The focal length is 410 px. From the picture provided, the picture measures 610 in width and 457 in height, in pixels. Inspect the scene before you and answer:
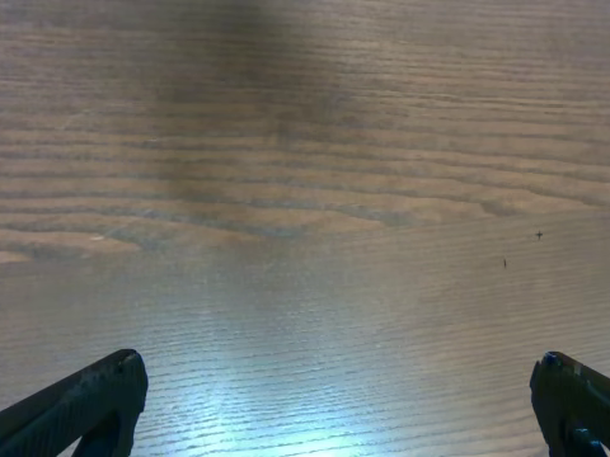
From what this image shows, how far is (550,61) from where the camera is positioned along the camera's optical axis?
320 millimetres

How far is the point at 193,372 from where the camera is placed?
0.266 metres

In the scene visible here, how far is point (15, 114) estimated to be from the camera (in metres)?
0.261

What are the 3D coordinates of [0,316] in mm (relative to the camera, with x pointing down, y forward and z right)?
(51, 253, -175)

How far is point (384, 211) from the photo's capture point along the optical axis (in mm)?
291

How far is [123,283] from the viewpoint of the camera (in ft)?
0.864

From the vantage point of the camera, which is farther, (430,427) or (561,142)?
(561,142)

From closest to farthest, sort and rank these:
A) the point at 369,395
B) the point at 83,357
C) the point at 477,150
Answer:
the point at 83,357
the point at 369,395
the point at 477,150

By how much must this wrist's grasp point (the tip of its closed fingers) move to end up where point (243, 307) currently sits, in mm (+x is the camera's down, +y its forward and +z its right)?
(18, 178, -47)

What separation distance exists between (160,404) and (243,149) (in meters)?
0.169

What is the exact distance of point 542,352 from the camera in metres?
0.303

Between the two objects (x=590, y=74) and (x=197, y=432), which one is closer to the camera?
(x=197, y=432)

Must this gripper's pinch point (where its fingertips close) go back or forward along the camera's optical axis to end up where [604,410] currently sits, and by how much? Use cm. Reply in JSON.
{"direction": "back", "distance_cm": 2.6}

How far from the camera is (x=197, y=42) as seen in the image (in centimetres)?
27.9

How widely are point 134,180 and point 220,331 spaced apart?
0.110 metres

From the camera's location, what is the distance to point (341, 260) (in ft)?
0.933

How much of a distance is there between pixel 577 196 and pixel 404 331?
0.603 ft

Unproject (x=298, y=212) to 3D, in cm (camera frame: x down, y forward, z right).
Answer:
(-1.1, 28.2, -0.4)

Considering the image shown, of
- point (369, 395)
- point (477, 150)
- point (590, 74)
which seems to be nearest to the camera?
point (369, 395)

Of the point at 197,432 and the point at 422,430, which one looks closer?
the point at 197,432

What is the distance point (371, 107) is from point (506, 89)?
0.115m

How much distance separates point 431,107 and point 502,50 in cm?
8.2

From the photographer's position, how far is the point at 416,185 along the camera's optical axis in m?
0.296

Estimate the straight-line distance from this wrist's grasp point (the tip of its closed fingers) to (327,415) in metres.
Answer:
0.203

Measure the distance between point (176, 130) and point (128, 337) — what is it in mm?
133

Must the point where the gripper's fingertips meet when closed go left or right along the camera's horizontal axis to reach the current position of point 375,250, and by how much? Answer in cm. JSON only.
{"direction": "right", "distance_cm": 4.2}

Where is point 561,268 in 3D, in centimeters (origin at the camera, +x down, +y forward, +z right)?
(3.2, 31.0, 20.4)
